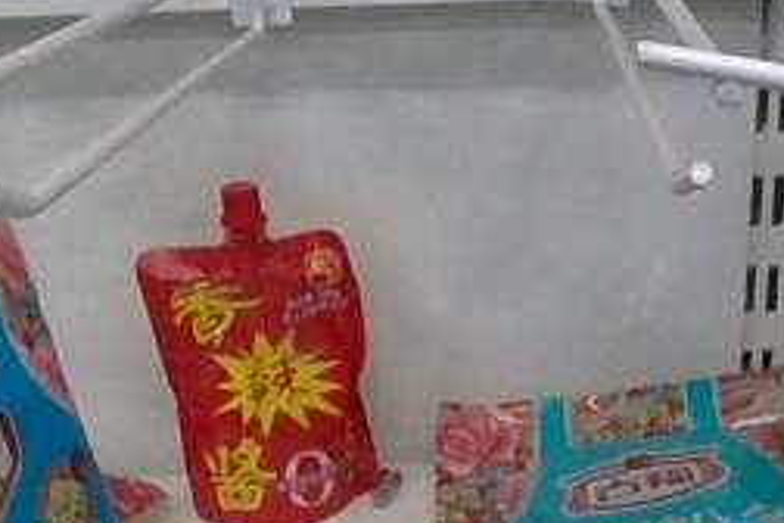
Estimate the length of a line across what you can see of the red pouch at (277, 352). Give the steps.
Actual size ≈ 9.4 cm
Endpoints: (169, 379), (362, 331)
Apparent size = √((362 - 169)² + (379 - 331)²) = 199 px
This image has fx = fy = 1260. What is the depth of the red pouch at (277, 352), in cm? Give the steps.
Distance = focal length · actual size / apparent size = 1260 · 9.4 / 199 = 59.5 cm
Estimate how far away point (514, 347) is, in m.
0.662
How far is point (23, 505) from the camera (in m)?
0.393
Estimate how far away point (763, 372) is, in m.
0.670
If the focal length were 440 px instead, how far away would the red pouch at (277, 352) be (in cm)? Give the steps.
Distance = focal length · actual size / apparent size = 440 · 9.4 / 199 = 20.8 cm
